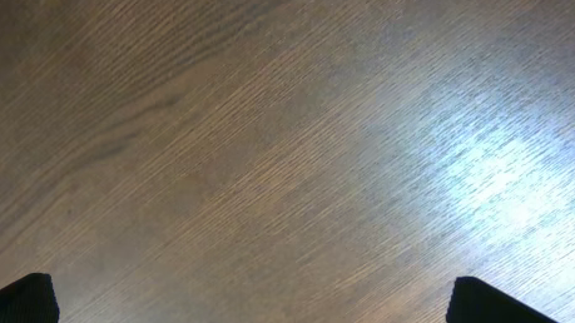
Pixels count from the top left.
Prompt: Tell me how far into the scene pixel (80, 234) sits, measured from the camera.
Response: 28.4 cm.

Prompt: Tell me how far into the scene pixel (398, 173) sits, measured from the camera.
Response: 29.3 cm.

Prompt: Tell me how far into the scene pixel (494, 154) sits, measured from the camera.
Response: 29.6 cm.

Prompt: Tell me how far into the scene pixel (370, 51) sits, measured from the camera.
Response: 26.4 cm.

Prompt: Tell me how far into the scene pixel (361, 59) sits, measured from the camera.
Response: 26.5 cm.

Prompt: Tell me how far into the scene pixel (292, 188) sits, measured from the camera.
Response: 28.9 cm.

